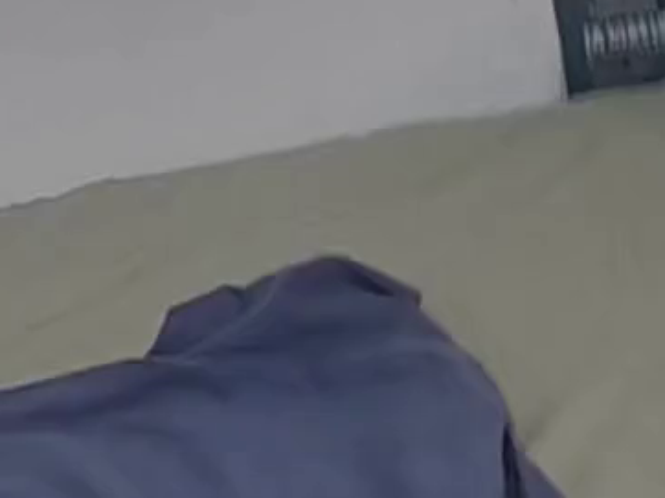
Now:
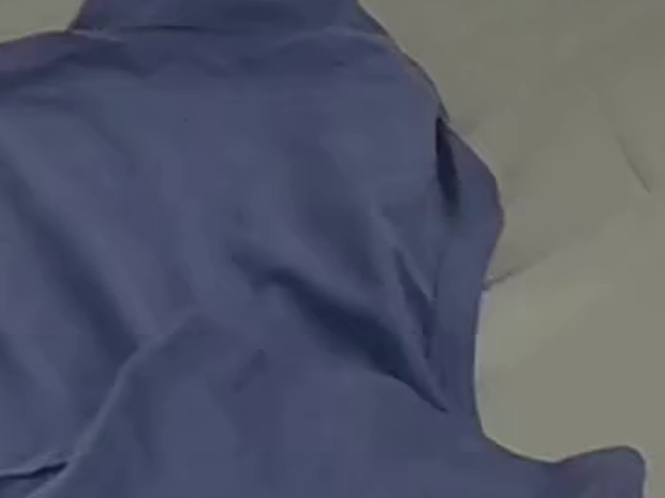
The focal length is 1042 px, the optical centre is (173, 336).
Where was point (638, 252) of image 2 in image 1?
out of view
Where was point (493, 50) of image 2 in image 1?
[553, 337]
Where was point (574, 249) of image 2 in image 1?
out of view
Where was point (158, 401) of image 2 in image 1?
out of view
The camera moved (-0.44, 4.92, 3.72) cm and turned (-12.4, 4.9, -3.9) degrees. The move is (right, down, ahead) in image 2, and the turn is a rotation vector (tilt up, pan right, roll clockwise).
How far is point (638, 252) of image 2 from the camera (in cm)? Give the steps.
In image 1: out of view, so can't triangulate
Depth ≈ 40.6 cm
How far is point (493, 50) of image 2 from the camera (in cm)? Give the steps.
In image 1: (553, 337)
Lens distortion: too large to triangulate
Depth ≈ 57.5 cm
